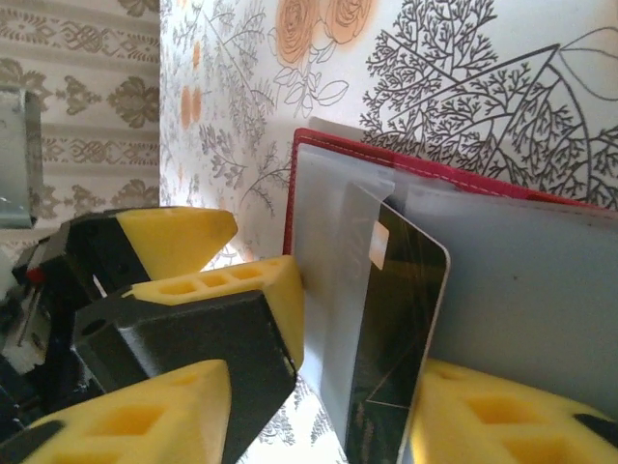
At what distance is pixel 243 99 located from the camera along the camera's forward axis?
0.221 m

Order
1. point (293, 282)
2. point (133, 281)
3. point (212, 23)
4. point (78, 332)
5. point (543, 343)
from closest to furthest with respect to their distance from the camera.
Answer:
point (543, 343) → point (78, 332) → point (293, 282) → point (133, 281) → point (212, 23)

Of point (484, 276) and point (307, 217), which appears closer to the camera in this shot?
point (484, 276)

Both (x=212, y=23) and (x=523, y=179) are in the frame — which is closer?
(x=523, y=179)

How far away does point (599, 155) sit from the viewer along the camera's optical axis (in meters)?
0.069

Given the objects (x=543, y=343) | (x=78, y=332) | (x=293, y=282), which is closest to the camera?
(x=543, y=343)

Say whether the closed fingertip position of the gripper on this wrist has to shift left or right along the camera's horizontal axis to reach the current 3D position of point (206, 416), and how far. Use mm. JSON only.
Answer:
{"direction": "left", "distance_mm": 23}

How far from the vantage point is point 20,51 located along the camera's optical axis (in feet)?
1.455

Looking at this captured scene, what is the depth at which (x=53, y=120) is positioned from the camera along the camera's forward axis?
1.578ft

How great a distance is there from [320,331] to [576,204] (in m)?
0.092

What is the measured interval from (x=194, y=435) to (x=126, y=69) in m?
0.551

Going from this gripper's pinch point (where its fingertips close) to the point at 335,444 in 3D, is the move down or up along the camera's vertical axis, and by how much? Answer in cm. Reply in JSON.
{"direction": "down", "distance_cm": 5.2}

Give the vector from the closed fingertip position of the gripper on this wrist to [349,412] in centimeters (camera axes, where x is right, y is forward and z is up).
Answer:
(1.0, 2.4, -2.1)

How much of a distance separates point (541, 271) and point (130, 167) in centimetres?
57.3

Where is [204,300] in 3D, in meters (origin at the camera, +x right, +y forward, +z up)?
(-0.030, 0.104, -0.019)

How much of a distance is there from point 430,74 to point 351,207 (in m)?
0.043

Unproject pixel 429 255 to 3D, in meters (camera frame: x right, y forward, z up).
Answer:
(0.026, 0.082, -0.005)

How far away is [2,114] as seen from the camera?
0.105 m

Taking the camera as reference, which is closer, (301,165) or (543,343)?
(543,343)

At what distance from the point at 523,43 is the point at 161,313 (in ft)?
0.343

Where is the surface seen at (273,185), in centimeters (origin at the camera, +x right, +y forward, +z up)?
(-1.9, 19.2, 2.4)

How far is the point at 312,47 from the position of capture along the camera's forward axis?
0.503ft

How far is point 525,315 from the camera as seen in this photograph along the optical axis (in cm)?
7.3

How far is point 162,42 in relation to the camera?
1.405 feet

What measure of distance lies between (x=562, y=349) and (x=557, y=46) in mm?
59

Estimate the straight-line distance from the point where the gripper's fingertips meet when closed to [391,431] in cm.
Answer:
2.5

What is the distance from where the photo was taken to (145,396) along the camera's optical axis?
7.2cm
